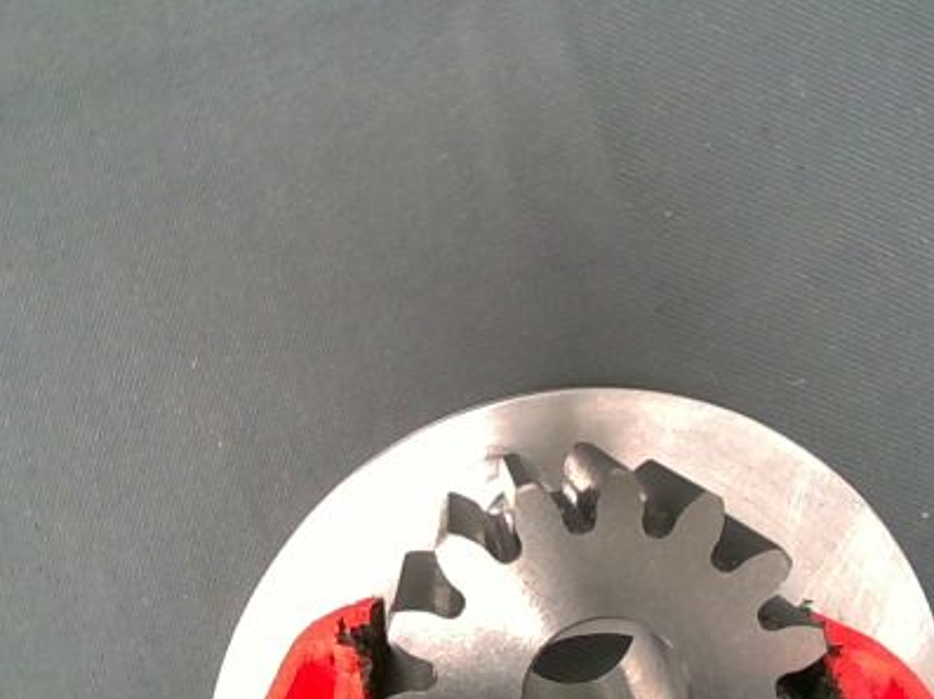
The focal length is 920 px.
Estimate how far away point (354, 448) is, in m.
0.167
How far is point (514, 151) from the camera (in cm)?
16.6
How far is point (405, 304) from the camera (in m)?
0.166
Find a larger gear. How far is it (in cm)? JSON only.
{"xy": [591, 667], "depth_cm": 9.8}
